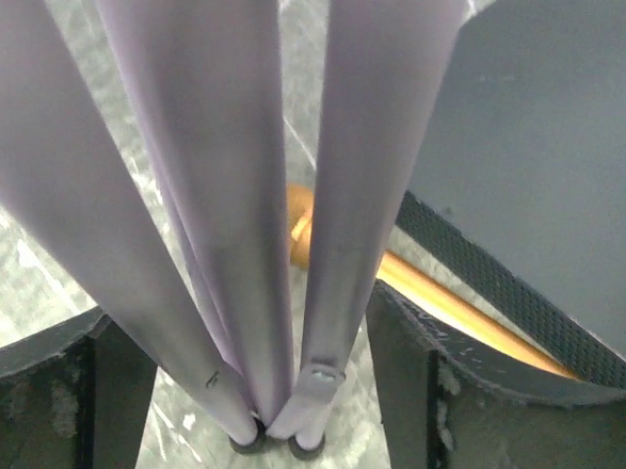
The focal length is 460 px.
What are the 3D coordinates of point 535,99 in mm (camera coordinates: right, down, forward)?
(153, -93, 323)

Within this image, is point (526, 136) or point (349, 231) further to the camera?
point (526, 136)

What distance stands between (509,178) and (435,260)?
0.224 ft

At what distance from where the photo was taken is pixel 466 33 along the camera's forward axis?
0.357 meters

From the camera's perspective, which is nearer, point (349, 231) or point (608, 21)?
point (349, 231)

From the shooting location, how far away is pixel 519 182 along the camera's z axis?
289 millimetres

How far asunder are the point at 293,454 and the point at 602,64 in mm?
340

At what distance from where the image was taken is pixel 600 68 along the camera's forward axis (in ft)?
1.115

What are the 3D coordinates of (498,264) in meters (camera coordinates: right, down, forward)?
(0.104, 0.017, 0.264)

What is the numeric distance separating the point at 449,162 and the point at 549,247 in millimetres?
77

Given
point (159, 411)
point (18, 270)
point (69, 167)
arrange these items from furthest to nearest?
point (18, 270)
point (159, 411)
point (69, 167)

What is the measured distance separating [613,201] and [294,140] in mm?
216

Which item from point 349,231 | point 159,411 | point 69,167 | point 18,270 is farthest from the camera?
point 18,270

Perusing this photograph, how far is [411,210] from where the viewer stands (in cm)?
29.7

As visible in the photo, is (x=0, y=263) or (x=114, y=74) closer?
(x=0, y=263)

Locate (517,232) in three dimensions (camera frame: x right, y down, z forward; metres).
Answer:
(0.118, -0.001, 0.272)

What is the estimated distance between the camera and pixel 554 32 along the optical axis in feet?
1.176

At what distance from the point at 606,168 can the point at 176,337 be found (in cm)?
29.6

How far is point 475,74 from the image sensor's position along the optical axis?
0.335 meters

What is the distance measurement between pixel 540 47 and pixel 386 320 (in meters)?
0.318

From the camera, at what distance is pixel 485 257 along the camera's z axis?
0.269 meters

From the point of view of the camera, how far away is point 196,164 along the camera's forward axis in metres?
0.077

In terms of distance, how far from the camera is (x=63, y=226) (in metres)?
0.067
